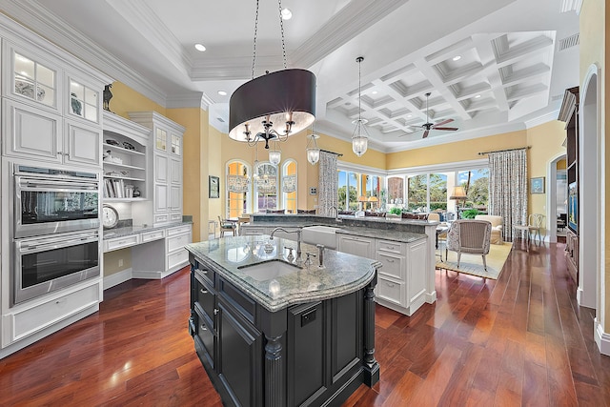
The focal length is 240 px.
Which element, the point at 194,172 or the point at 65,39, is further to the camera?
the point at 194,172

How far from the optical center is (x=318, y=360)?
1445 mm

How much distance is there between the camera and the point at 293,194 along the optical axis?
7863 millimetres

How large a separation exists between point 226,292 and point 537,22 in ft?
15.4

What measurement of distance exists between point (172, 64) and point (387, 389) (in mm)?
5033

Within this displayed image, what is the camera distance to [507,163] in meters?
7.67

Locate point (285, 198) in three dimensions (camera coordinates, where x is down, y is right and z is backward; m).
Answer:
(-0.16, -0.66, -8.05)

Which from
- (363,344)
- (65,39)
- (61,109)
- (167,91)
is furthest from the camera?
(167,91)

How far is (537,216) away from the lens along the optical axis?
7.10 meters

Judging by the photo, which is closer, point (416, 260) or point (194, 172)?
point (416, 260)

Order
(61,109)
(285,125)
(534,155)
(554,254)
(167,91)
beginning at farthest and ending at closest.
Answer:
(534,155) → (554,254) → (167,91) → (61,109) → (285,125)

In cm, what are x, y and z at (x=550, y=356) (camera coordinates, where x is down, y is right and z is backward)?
(134, 216, -209)

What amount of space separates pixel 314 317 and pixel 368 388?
34.9 inches

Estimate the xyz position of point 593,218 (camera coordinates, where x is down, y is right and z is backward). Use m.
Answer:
(0.18, 3.43, -2.82)

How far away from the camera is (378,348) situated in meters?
2.23

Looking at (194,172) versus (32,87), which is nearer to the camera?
(32,87)

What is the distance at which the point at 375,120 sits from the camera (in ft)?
27.9

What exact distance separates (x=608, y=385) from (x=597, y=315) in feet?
2.78

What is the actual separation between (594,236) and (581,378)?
6.14 ft

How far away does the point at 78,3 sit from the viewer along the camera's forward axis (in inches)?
107

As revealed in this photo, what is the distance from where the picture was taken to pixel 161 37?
3.56 meters

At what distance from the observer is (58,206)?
252 centimetres

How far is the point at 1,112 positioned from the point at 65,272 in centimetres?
162
